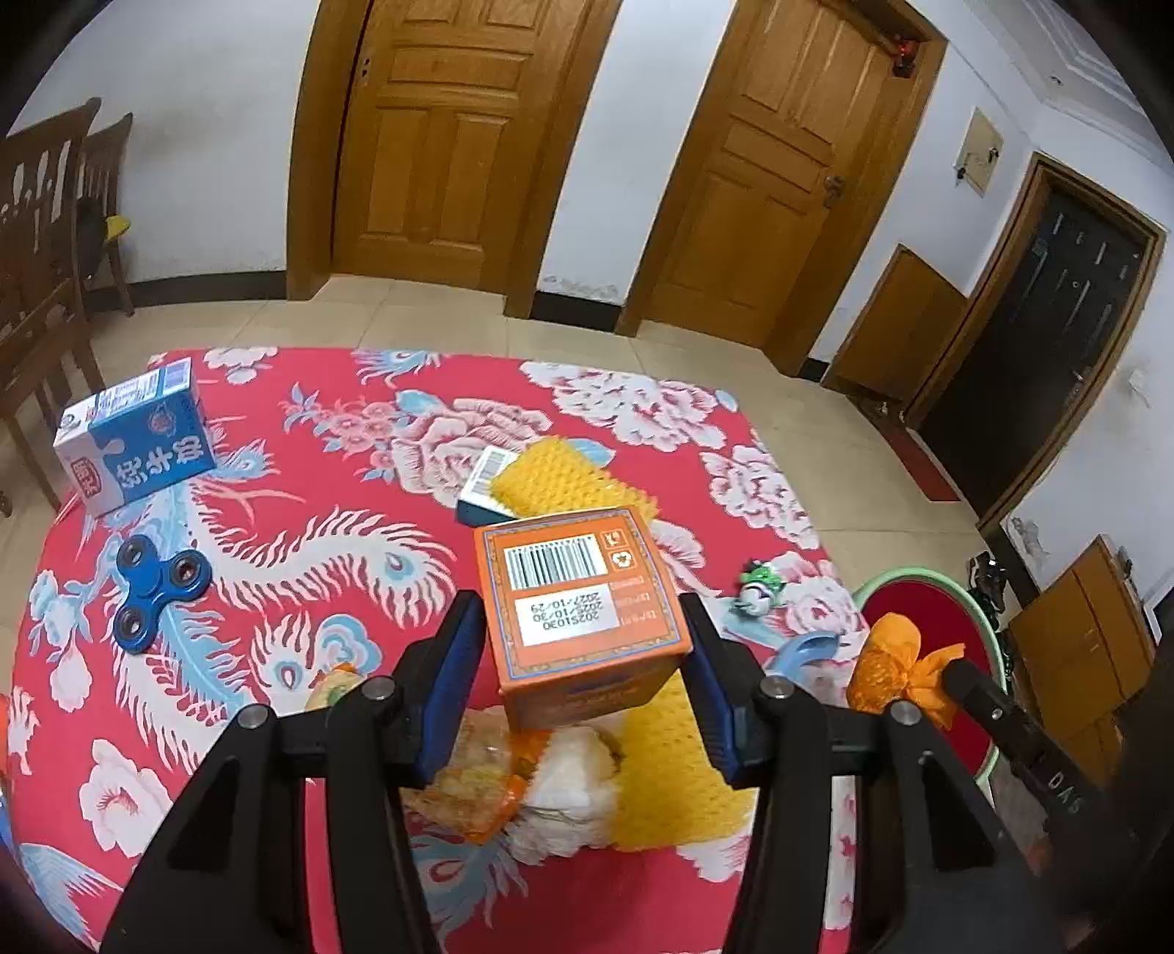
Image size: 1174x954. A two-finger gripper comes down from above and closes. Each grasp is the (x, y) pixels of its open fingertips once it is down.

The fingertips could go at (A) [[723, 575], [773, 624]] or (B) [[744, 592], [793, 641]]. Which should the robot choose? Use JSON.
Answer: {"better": "A", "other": "finger_hits_object"}

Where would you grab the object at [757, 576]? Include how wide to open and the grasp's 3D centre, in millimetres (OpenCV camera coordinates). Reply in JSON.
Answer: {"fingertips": [[723, 569], [781, 619]], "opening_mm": 49, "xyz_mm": [107, 67, 260]}

